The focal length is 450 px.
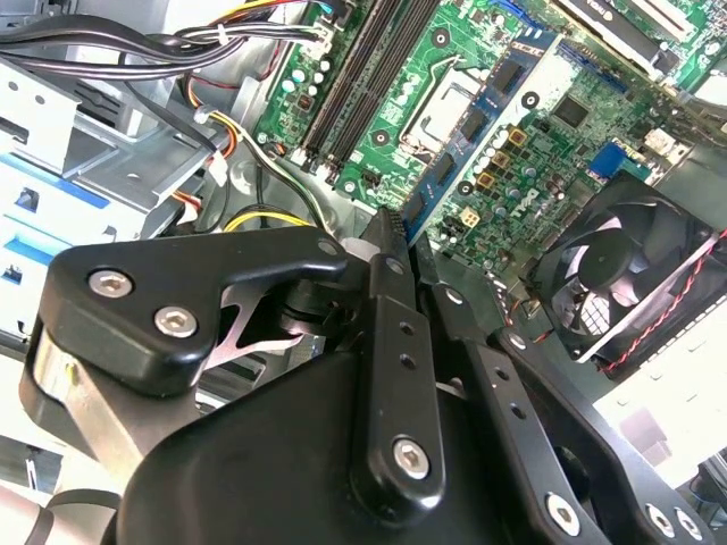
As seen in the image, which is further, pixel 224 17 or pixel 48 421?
pixel 224 17

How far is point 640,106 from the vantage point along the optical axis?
1.008ft

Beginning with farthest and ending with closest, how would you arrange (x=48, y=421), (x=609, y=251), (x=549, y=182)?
(x=549, y=182) → (x=609, y=251) → (x=48, y=421)

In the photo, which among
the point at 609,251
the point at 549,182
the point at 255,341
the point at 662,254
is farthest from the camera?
the point at 549,182

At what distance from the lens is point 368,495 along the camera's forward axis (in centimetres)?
6.3

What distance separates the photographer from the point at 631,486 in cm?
8.4

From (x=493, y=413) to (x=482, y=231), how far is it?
0.291 m

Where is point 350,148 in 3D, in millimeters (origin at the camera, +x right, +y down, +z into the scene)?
(-8, -86, 320)

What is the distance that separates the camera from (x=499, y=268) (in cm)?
37.5

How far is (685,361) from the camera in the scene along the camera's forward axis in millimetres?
218

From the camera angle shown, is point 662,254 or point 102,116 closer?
point 662,254

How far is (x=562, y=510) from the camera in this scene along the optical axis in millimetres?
67

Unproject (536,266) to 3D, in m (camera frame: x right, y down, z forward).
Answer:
(0.121, -0.002, 0.311)

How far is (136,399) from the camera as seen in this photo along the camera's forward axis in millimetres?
71

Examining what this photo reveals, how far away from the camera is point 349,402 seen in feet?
0.261

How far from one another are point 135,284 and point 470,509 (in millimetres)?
67

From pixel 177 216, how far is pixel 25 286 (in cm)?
10.3

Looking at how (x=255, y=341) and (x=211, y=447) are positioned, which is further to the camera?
(x=255, y=341)

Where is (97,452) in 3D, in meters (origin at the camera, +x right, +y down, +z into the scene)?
(-0.043, 0.030, 0.072)

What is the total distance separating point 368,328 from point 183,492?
1.89 inches

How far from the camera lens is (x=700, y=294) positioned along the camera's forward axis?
0.210 m

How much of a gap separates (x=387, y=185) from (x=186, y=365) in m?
0.285

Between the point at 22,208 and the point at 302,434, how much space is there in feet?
0.604
